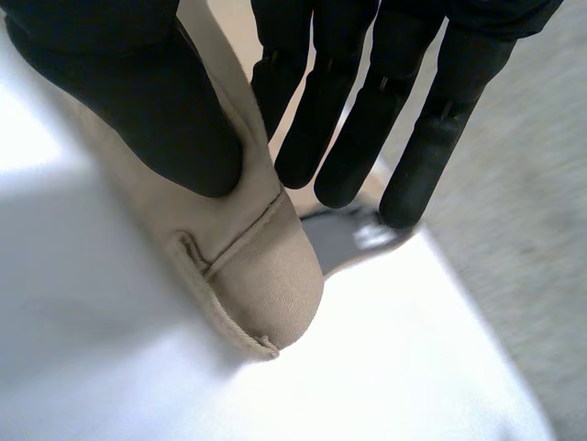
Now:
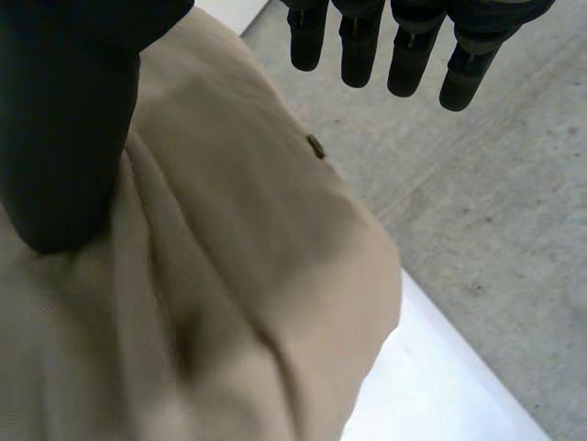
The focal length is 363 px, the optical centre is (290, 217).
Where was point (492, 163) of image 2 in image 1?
out of view
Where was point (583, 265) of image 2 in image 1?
[554, 120]
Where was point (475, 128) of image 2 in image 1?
out of view
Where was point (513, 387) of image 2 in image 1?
[445, 250]
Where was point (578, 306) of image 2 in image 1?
[534, 168]
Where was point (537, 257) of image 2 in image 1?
[503, 109]
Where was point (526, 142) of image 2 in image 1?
out of view
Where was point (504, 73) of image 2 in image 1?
out of view
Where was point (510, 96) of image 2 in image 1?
out of view
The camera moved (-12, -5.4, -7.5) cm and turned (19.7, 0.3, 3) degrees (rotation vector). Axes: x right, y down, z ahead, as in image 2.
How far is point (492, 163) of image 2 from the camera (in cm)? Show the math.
Same point in image 1: out of view, so can't triangulate
Depth by eye ≈ 62.8 cm
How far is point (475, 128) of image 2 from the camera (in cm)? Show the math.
Same point in image 1: out of view, so can't triangulate
Depth by eye ≈ 64.5 cm
